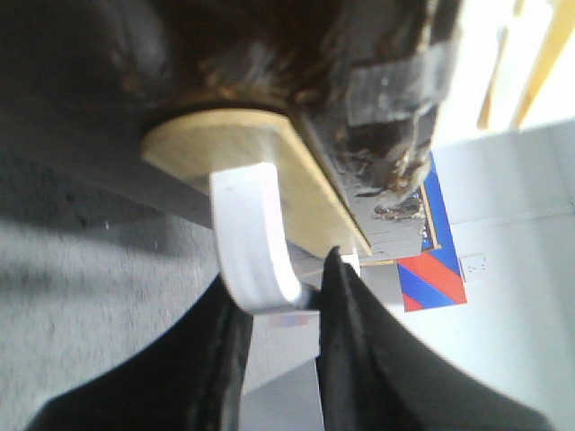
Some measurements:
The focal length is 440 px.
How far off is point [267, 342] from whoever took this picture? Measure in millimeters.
549 mm from the camera.
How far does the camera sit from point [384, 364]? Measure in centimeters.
About 7.7 cm.
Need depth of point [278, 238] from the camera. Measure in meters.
The depth is 0.085 m.
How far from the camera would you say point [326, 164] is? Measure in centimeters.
That's 9.6 cm.
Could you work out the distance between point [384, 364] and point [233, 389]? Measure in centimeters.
The distance is about 3.3 cm.
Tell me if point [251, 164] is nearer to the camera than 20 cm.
yes
